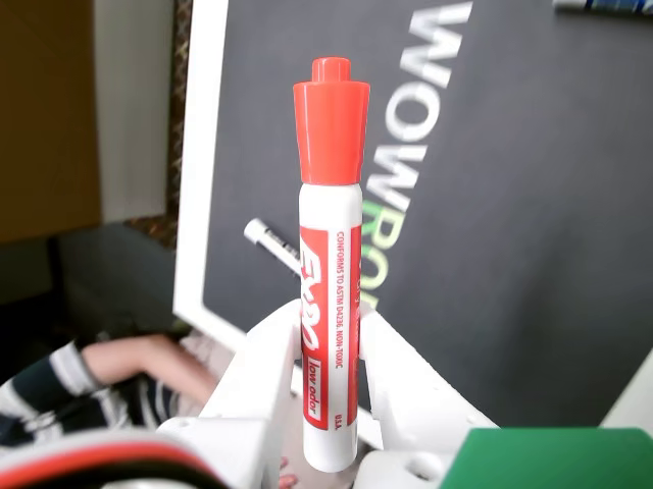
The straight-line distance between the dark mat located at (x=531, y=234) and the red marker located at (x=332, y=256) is 7.5 inches.
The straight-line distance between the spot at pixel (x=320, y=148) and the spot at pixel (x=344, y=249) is 1.5 inches.
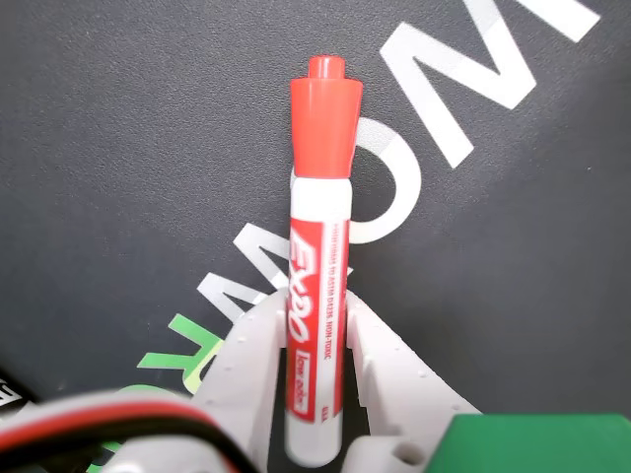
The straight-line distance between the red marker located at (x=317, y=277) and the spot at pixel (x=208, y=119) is 2.6 inches.
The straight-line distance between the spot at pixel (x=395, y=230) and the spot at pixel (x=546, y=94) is 2.6 inches.
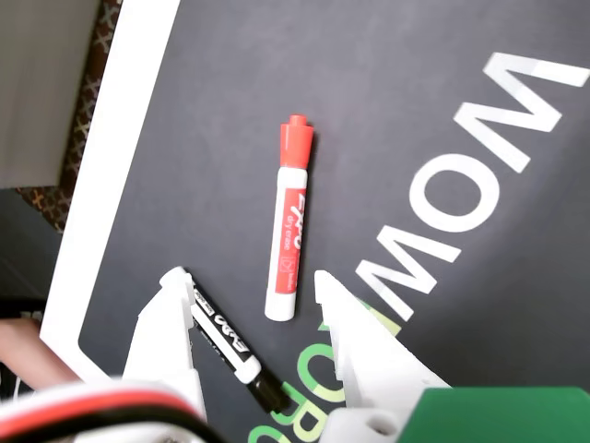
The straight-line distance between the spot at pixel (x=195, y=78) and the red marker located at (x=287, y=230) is 5.9 inches.
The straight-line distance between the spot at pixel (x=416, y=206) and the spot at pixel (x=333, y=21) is 5.0 inches.
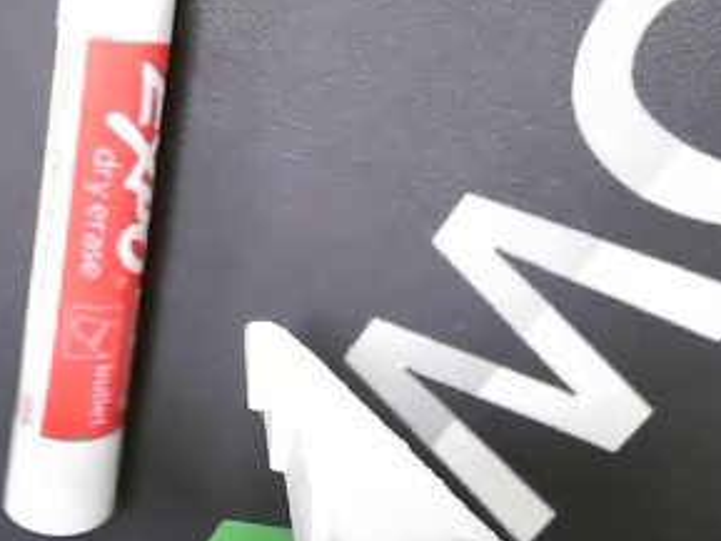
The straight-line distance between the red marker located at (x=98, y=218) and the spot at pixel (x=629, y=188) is 3.7 inches.
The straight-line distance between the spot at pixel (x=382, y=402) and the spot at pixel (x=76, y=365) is 2.5 inches.
